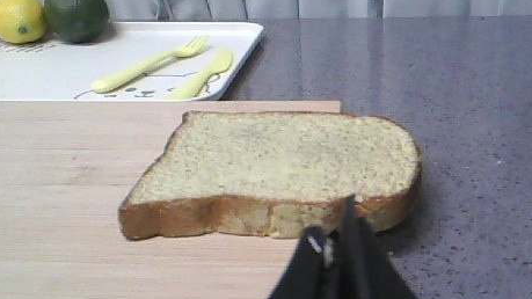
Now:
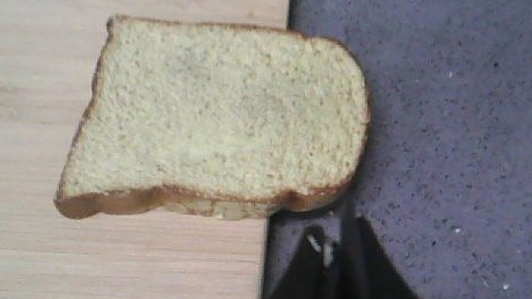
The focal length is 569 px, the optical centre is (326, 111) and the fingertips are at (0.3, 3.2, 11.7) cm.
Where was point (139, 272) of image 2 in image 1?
[192, 275]
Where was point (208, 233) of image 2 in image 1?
[263, 248]
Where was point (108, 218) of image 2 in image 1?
[166, 240]
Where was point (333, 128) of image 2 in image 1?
[385, 163]
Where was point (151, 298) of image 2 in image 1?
[201, 292]
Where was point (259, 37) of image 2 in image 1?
[313, 117]
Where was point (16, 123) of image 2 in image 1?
[92, 186]
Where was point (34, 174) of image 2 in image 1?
[100, 214]
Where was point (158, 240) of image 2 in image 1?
[213, 253]
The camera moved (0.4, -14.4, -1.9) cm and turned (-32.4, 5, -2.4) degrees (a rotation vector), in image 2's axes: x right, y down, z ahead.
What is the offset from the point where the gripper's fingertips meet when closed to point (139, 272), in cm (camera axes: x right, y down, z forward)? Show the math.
Same point in image 1: (192, 275)
Lens distortion: small
Without the rotation = (192, 275) rotated by (32.4, -5, 2.4) degrees = (137, -63)
Disparity in y = -63 - 272 = -335 px
Pixels from centre = -63 - 111 = -174 px
Depth = (focal length * move down - pixels from centre * move ahead) / disparity = (569 * (-14.4) - (-174) * (-1.9)) / (-335) = (-8193.6 - 330.6) / (-335) = -8524.2 / (-335) = 25.4 cm
Right of the camera = (x - centre x) * depth / focal length = (139 - 326) * 25.4 / 569 = -8.3 cm
Down from the camera = (y - centre y) * depth / focal length = (272 - 111) * 25.4 / 569 = 7.2 cm
From the fingertips = (right, down, depth) - fingertips = (-8.3, 7.2, 25.4) - (0.3, 3.2, 11.7) = (-8.6, 4.0, 13.7) cm
Would the fingertips close on that exact spot? no
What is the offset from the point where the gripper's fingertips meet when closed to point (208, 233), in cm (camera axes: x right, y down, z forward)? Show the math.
Same point in image 1: (263, 248)
Lens distortion: small
Without the rotation = (263, 248) rotated by (32.4, -5, 2.4) degrees = (209, -88)
Disparity in y = -88 - 233 = -321 px
Pixels from centre = -88 - 111 = -199 px
Depth = (focal length * move down - pixels from centre * move ahead) / disparity = (569 * (-14.4) - (-199) * (-1.9)) / (-321) = (-8193.6 - 378.1) / (-321) = -8571.7 / (-321) = 26.7 cm
Right of the camera = (x - centre x) * depth / focal length = (208 - 326) * 26.7 / 569 = -5.5 cm
Down from the camera = (y - centre y) * depth / focal length = (233 - 111) * 26.7 / 569 = 5.7 cm
From the fingertips = (right, down, depth) - fingertips = (-5.5, 5.7, 26.7) - (0.3, 3.2, 11.7) = (-5.8, 2.5, 15.0) cm
Would the fingertips close on that exact spot? no
